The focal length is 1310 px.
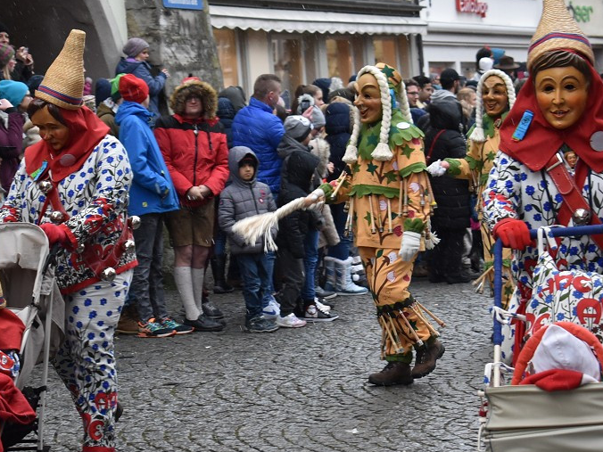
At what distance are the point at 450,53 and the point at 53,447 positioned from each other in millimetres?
21454

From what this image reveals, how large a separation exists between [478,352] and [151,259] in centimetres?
316

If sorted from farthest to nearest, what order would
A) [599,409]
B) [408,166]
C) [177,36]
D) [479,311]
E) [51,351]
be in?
[177,36]
[479,311]
[408,166]
[51,351]
[599,409]

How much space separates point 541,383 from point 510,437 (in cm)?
22

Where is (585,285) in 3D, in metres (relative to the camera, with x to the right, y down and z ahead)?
(1.12, 0.23, 5.18)

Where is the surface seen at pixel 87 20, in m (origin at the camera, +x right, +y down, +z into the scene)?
(-2.59, -2.50, 15.75)

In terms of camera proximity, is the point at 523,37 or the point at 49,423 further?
the point at 523,37

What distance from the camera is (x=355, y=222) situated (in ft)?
29.4

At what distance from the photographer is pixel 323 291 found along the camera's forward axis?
1341 cm

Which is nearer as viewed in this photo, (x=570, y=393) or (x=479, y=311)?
(x=570, y=393)

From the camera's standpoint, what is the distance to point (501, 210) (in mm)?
5777

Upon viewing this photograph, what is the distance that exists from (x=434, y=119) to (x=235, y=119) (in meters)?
2.31

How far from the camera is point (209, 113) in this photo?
11.7m

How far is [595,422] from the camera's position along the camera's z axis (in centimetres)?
459

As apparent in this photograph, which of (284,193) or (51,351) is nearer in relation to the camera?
(51,351)

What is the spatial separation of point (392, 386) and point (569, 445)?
4.09m

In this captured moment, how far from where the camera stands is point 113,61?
15.8 metres

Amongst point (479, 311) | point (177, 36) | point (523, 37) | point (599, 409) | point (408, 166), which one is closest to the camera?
point (599, 409)

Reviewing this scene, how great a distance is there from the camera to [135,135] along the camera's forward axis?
1112 centimetres

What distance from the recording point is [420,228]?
8.40m

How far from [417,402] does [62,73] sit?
301 cm

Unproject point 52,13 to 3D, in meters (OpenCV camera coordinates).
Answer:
(-3.08, -2.62, 16.05)

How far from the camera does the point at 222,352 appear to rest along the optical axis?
34.0ft
